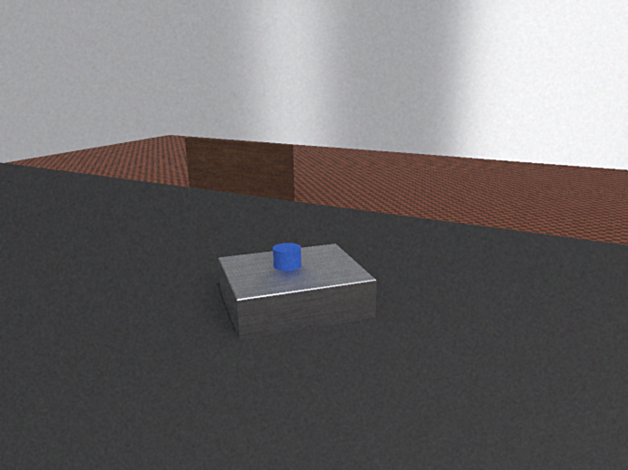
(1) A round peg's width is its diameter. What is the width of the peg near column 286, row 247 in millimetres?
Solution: 16 millimetres
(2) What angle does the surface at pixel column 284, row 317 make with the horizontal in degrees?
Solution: 90°
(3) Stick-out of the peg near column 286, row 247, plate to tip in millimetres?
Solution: 11 millimetres
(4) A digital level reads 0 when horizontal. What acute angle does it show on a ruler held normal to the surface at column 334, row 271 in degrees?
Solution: 90°
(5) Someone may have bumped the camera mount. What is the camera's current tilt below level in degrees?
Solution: 18°
